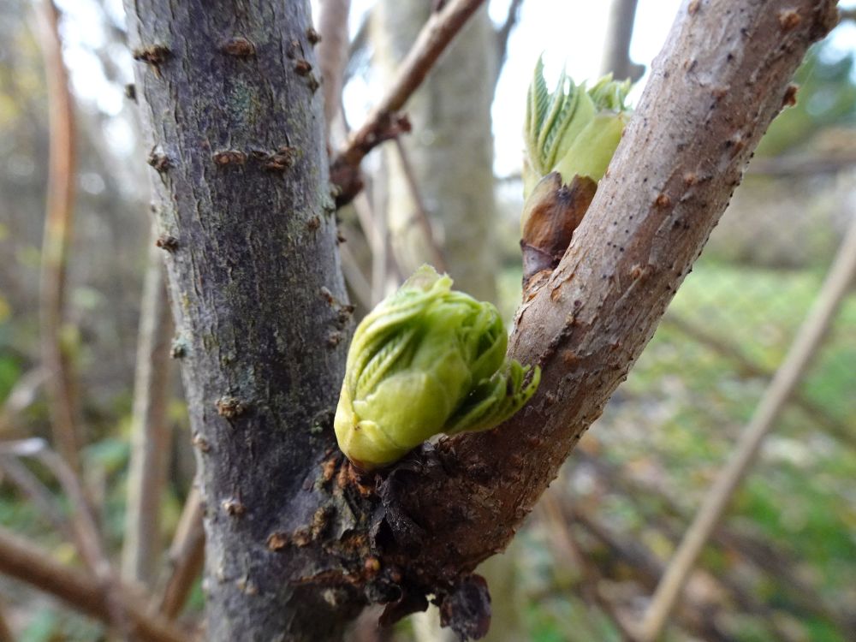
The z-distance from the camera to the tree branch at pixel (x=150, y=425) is 28.4 cm.
